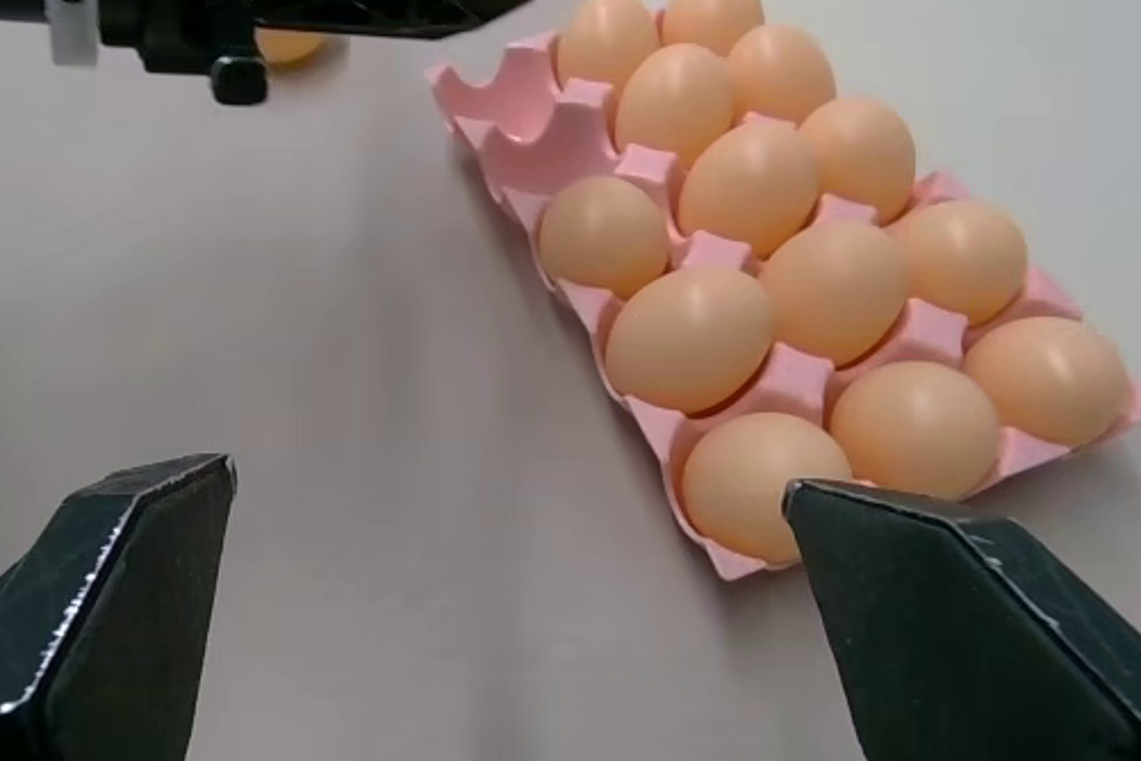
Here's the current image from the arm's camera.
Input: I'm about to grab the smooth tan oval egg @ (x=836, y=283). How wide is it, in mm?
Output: 38 mm.
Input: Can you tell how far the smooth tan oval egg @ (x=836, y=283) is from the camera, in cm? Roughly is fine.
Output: 25 cm.
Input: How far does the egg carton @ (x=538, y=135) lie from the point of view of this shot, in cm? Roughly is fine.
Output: 32 cm.
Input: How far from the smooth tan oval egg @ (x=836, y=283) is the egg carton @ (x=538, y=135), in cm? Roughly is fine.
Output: 13 cm.
